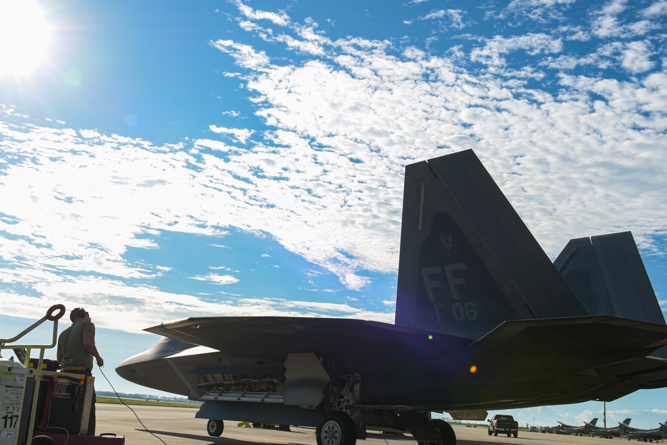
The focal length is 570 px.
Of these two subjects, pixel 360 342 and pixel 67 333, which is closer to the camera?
pixel 67 333

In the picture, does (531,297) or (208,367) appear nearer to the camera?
(531,297)

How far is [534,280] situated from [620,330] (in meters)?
2.23

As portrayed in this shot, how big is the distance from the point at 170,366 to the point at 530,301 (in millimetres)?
9810

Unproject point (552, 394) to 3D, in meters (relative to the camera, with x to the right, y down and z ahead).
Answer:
(3.46, 2.74, 9.23)

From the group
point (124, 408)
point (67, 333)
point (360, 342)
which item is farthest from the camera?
point (124, 408)

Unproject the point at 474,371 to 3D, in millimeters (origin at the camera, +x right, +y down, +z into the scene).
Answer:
(2198, 2334, 9060)

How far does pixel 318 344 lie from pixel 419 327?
1840mm

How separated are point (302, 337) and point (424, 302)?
92.0 inches

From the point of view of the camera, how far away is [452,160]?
33.5ft

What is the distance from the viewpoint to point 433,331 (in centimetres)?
1008

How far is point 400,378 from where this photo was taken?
9.83 meters

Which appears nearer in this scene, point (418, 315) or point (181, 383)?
point (418, 315)

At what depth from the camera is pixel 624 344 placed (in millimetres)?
7611

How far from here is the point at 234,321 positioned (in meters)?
9.14

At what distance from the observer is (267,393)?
37.7ft

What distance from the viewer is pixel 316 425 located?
34.3 ft

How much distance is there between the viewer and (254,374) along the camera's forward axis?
1194 centimetres

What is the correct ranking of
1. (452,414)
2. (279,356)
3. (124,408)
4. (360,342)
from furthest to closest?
(124,408) → (452,414) → (279,356) → (360,342)

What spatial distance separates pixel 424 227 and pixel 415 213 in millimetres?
341

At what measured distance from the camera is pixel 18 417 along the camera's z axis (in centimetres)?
440

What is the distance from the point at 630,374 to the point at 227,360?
7.90 meters

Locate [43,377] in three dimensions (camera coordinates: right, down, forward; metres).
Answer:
(-2.92, 1.56, 5.55)
